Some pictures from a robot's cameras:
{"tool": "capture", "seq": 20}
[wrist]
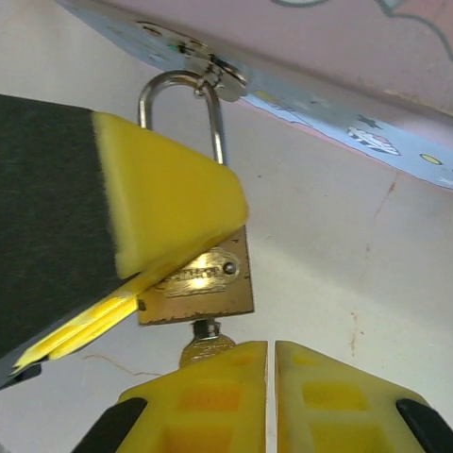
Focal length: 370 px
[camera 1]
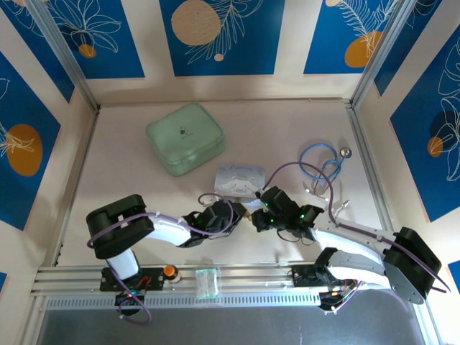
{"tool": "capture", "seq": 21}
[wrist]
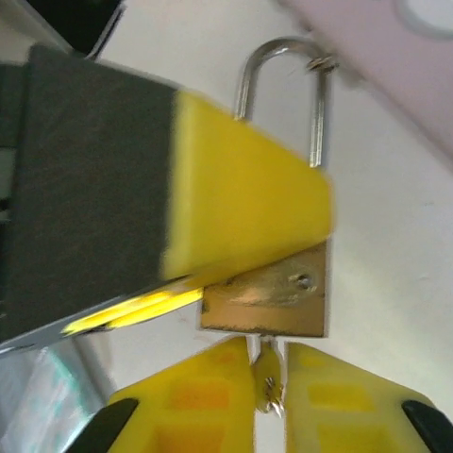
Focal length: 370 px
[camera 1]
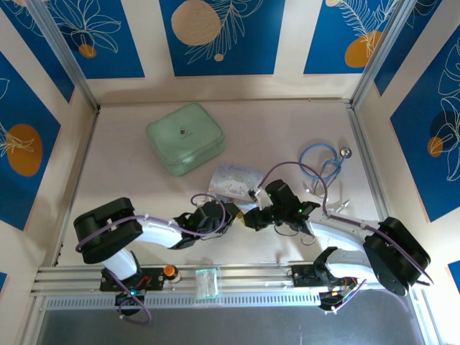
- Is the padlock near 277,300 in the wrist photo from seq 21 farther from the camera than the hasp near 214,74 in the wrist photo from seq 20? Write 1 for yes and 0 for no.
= 0
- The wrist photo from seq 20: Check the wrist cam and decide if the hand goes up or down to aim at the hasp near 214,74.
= up
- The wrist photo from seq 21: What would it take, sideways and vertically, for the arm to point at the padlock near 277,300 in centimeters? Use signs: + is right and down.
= 0.1, -2.0
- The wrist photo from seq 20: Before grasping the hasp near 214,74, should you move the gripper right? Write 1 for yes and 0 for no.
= 0
